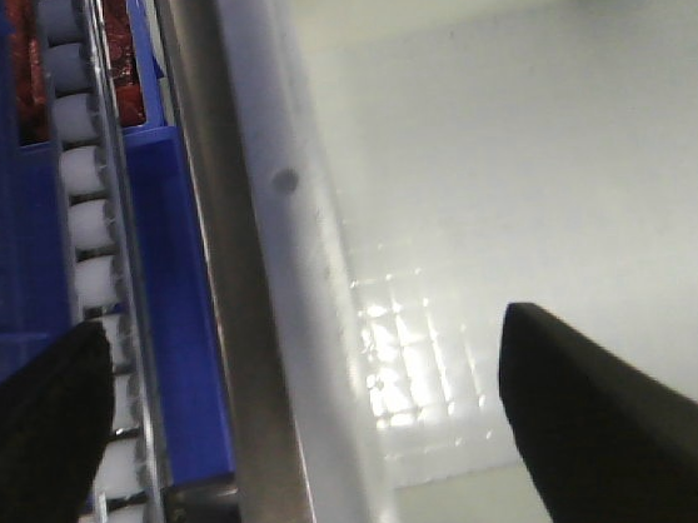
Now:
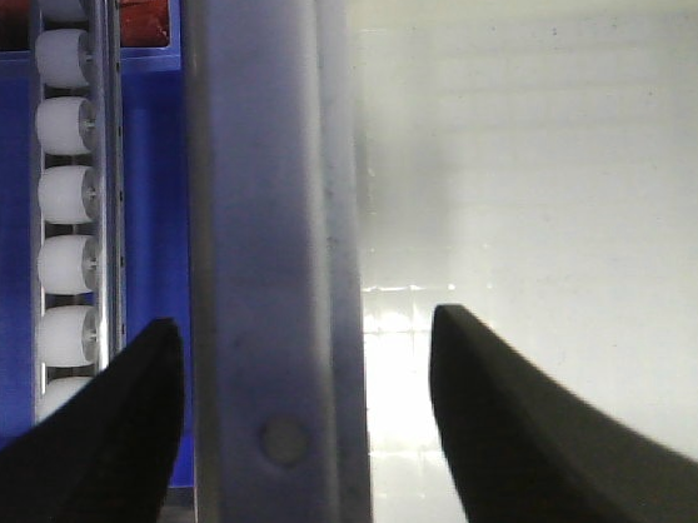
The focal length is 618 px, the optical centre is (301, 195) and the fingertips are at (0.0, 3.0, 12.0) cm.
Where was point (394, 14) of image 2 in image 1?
[330, 38]
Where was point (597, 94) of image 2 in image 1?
[497, 77]
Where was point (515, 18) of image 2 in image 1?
[423, 29]
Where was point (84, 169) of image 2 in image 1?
[102, 202]
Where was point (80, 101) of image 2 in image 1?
[93, 149]
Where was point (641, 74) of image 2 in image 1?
[522, 55]
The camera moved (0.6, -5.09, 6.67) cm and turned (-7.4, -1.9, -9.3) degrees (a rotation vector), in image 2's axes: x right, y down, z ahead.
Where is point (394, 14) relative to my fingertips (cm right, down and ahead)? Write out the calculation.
Same point in image 1: (330, 38)
Lens distortion: small
With the camera's turn undone = (330, 38) rotated by (7.4, 1.9, 9.3) degrees = (385, -42)
Shift in y = -42 - 14 = -56 px
Pixels from centre = -42 - 195 = -237 px
Depth = (focal length * move down - pixels from centre * move ahead) / shift = (618 * (-5.09) - (-237) * 6.67) / (-56) = (-3145.62 - (-1580.79)) / (-56) = -1564.83 / (-56) = 27.9 cm
Right of the camera = (x - centre x) * depth / focal length = (394 - 301) * 27.9 / 618 = 4.2 cm
Down from the camera = (y - centre y) * depth / focal length = (14 - 195) * 27.9 / 618 = -8.2 cm
From the fingertips = (right, down, depth) - fingertips = (4.2, -8.2, 27.9) - (0.0, 3.0, 12.0) = (4.2, -11.2, 15.9) cm
Would the fingertips close on that exact spot? no
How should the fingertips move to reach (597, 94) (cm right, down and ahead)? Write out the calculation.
Same point in image 1: (497, 77)
Lens distortion: small
With the camera's turn undone = (497, 77) rotated by (7.4, 1.9, 9.3) degrees = (550, 27)
Shift in y = 27 - 94 = -67 px
Pixels from centre = 27 - 195 = -168 px
Depth = (focal length * move down - pixels from centre * move ahead) / shift = (618 * (-5.09) - (-168) * 6.67) / (-67) = (-3145.62 - (-1120.56)) / (-67) = -2025.06 / (-67) = 30.2 cm
Right of the camera ≈ 14.3 cm
Down from the camera ≈ -4.9 cm
From the fingertips = (right, down, depth) - fingertips = (14.3, -4.9, 30.2) - (0.0, 3.0, 12.0) = (14.3, -7.9, 18.2) cm
Would the fingertips close on that exact spot? no
